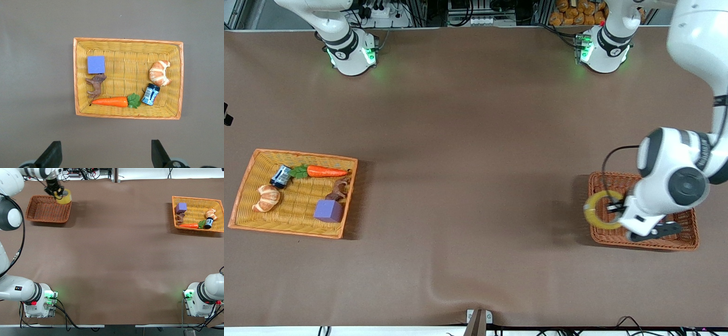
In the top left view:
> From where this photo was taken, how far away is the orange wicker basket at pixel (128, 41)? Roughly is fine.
~21 inches.
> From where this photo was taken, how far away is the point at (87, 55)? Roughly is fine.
~23 inches.
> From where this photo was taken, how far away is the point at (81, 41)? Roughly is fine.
~21 inches.
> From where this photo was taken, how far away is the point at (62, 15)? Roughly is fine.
~24 inches.
